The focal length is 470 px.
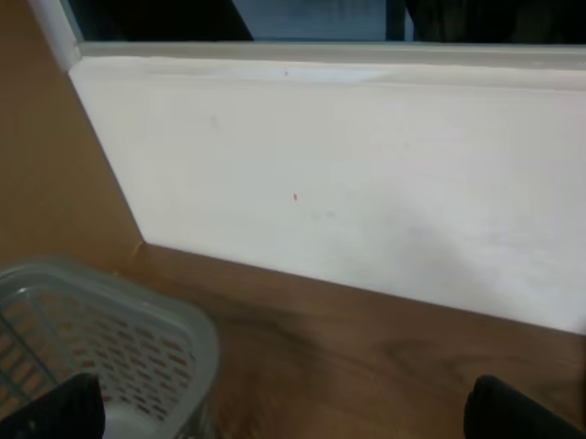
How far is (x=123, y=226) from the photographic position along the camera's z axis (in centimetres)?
87.4

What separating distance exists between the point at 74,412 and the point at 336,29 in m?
0.57

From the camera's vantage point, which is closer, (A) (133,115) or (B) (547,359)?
(B) (547,359)

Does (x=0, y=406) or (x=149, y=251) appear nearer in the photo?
(x=0, y=406)

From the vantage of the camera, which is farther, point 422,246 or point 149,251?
point 149,251

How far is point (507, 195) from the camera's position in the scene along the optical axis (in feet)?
1.84

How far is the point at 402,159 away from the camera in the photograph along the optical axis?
586mm

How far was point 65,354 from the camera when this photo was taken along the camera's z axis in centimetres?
54.8

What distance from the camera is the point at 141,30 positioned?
67.7cm

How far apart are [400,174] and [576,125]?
0.20 metres

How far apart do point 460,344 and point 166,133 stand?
53.4cm

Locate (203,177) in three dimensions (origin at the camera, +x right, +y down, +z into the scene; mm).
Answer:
(-143, -66, 745)

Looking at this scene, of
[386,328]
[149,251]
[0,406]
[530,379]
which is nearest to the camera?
[0,406]

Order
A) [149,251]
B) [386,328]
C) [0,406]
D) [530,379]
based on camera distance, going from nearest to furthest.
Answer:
[0,406] → [530,379] → [386,328] → [149,251]

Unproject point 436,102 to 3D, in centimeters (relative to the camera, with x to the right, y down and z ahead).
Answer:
(15.9, -12.9, 52.4)

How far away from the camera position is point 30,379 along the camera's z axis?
0.53 meters

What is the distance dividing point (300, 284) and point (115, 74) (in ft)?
1.43

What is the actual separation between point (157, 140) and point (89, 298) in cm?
33.8

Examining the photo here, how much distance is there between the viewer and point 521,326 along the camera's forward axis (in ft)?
2.23

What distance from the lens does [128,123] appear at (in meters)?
0.73

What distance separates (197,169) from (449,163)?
1.243 feet

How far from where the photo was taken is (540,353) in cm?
64.1

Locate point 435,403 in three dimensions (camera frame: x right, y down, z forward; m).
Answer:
(0.186, 0.240, 0.604)
